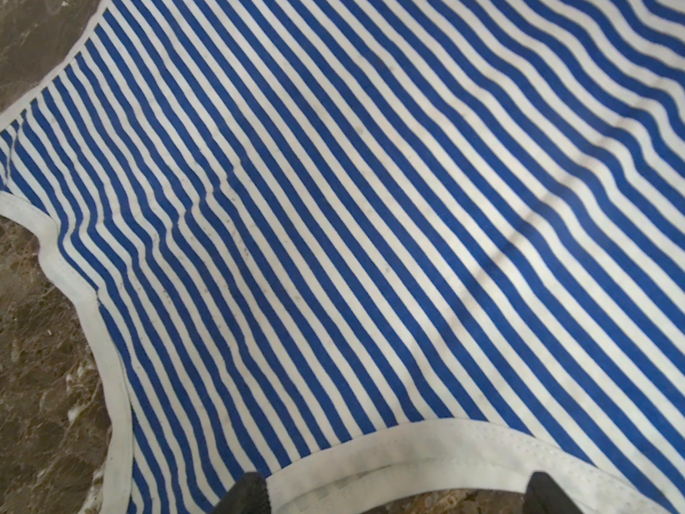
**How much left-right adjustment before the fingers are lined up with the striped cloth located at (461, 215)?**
Right: 2.8 cm

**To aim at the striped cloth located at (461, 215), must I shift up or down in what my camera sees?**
Up

